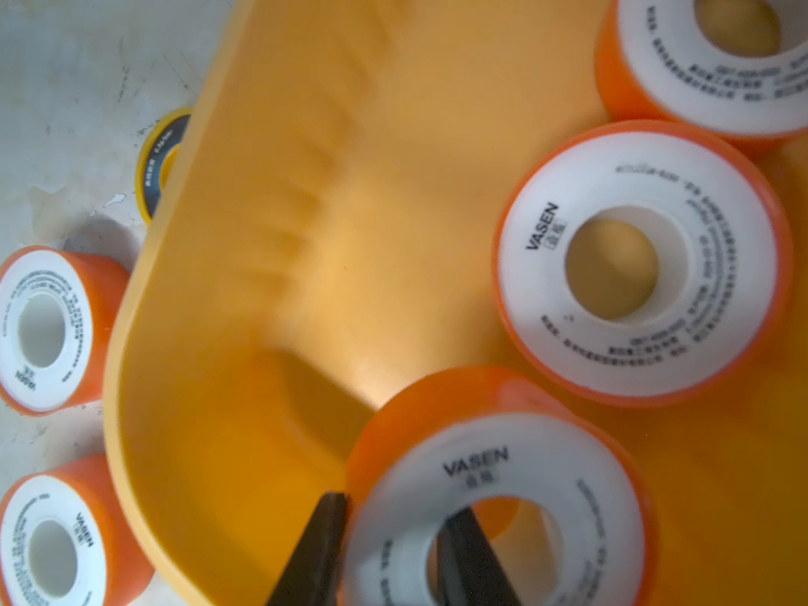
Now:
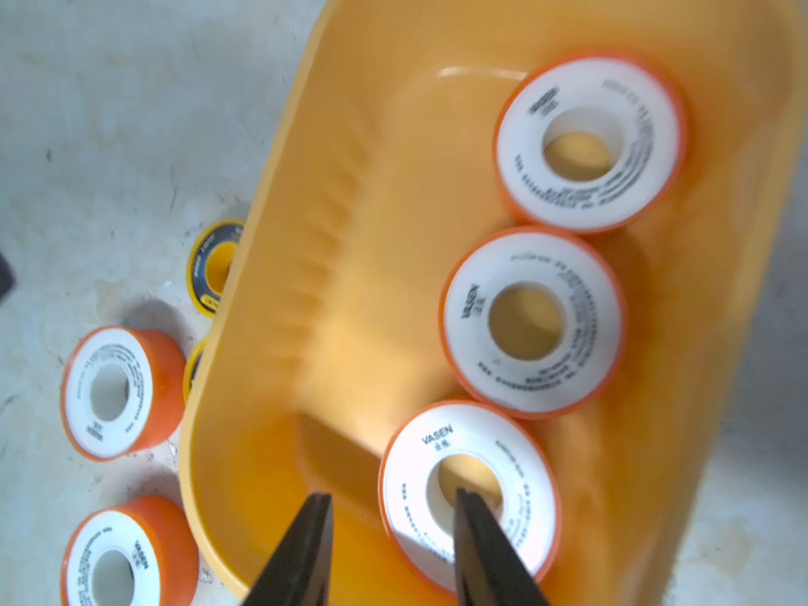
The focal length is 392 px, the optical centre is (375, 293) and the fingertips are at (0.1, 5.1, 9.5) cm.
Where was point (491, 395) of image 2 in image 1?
[553, 365]
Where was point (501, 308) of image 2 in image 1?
[584, 240]
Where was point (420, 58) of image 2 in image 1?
out of view
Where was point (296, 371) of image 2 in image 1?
[282, 295]
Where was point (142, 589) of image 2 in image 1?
[85, 569]
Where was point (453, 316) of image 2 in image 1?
[514, 245]
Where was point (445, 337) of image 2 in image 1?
[499, 272]
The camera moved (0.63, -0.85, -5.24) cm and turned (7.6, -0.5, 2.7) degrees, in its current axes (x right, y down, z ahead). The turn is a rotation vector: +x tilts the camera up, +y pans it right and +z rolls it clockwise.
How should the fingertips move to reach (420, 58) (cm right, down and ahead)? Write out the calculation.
Same point in image 1: out of view, so can't triangulate
Depth ≈ 18.7 cm
Right of the camera ≈ 2.1 cm
Down from the camera ≈ -10.5 cm
From the fingertips = (right, down, depth) − fingertips = (2.1, -10.5, 18.7) − (0.1, 5.1, 9.5) = (2.0, -15.6, 9.2) cm
Between the fingers? no
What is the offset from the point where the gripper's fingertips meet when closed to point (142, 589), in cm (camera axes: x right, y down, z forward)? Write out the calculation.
Same point in image 1: (85, 569)
Lens distortion: small
With the camera's turn undone = (85, 569) rotated by (-7.6, 0.5, -2.7) degrees = (73, 669)
Shift in y = 669 − 589 = 80 px
Pixels from centre = 669 − 293 = 376 px
Depth = (focal length × move down − pixels from centre × move ahead) ÷ shift = (392 × (-0.85) − 376 × (-5.24)) ÷ 80 = (-333.2 − (-1970.24)) ÷ 80 = 1637.04 ÷ 80 = 20.5 cm
Right of the camera ≈ -12.3 cm
Down from the camera ≈ 14.5 cm
From the fingertips = (right, down, depth) − fingertips = (-12.3, 14.5, 20.5) − (0.1, 5.1, 9.5) = (-12.4, 9.4, 11.0) cm
Between the fingers? no
